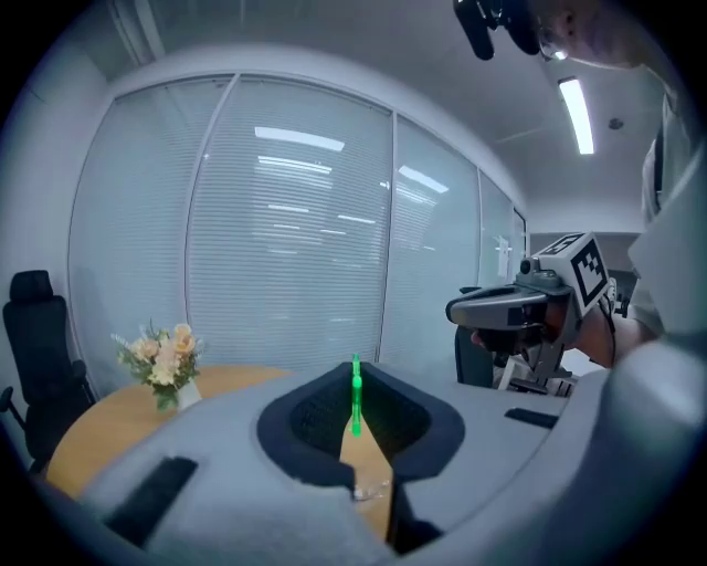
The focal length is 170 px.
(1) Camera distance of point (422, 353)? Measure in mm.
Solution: 1187 mm
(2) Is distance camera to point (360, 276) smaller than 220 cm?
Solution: Yes
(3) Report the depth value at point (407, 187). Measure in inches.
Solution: 39.6 in
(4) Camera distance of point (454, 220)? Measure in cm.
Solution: 121.4 cm
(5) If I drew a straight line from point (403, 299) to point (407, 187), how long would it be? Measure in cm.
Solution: 75.1 cm
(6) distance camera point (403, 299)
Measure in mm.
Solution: 1061 mm
